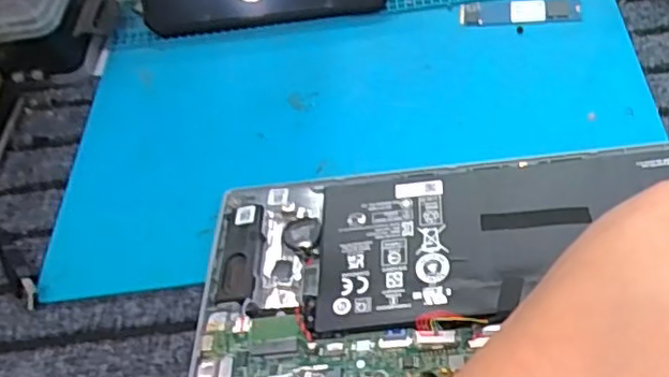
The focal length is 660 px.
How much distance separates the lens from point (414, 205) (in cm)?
33.5

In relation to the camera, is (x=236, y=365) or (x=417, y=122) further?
(x=417, y=122)

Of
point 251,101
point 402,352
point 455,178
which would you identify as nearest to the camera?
point 402,352

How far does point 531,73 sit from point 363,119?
10.7 cm

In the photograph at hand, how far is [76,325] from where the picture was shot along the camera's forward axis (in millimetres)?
368

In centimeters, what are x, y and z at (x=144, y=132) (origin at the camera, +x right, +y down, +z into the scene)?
(-10.8, -3.2, 42.6)

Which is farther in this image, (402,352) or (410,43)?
(410,43)

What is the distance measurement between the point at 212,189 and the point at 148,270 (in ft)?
0.184

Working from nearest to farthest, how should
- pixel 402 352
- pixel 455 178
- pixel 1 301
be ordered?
pixel 402 352
pixel 455 178
pixel 1 301

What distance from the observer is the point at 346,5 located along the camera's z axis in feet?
1.525

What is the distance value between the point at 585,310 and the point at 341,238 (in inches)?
7.22

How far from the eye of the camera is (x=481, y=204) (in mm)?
326

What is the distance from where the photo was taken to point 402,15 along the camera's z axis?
0.453 m

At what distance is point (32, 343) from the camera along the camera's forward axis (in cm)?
36.9

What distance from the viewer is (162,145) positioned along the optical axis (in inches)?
16.54

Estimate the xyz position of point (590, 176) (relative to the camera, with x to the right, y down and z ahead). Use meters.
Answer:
(0.131, -0.007, 0.320)

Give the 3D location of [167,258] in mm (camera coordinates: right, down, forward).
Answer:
(-87, 39, 384)

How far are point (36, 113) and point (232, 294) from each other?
21.5 centimetres

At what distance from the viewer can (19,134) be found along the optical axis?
462 millimetres

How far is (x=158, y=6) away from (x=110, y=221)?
0.166 meters

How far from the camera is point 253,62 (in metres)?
0.458

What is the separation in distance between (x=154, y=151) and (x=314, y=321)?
0.163 m

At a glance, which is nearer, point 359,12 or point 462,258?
point 462,258
